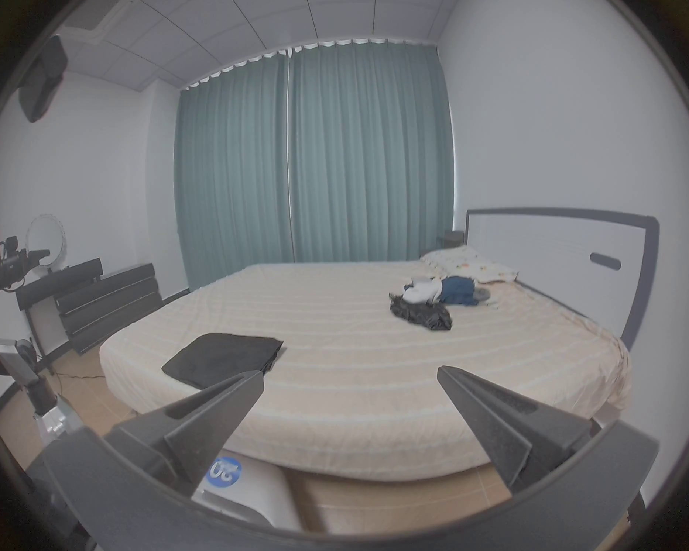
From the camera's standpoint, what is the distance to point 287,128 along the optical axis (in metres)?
1.626

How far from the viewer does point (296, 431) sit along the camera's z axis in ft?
1.002

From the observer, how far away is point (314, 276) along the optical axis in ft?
4.190

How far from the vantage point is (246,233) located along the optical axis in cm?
198.8

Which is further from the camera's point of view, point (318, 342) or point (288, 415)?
point (318, 342)

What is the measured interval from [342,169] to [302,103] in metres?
0.856

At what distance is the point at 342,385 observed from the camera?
1.315 ft

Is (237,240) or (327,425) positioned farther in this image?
(237,240)

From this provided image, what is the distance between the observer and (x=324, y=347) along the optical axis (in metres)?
0.545

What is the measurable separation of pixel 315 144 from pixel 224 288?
1573mm

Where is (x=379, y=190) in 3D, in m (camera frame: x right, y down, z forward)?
(0.348, -0.834, 1.780)

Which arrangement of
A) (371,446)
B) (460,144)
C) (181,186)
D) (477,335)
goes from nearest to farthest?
(371,446), (477,335), (460,144), (181,186)

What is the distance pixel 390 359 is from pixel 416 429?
20.5 centimetres

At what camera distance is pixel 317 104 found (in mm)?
1536

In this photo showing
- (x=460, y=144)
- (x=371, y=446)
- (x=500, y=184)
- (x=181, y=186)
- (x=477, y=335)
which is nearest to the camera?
(x=371, y=446)

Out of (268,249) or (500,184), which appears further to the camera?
(268,249)

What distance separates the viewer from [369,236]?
1916mm

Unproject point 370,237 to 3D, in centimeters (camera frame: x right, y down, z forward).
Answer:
(26.9, -39.0, 191.7)

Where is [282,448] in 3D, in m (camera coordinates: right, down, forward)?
(-0.132, 0.368, 0.307)

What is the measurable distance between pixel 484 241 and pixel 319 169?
1.614 meters

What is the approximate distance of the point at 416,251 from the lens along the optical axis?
6.413 ft

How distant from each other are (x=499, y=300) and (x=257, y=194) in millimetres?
2234

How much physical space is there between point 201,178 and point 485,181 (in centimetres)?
292.3
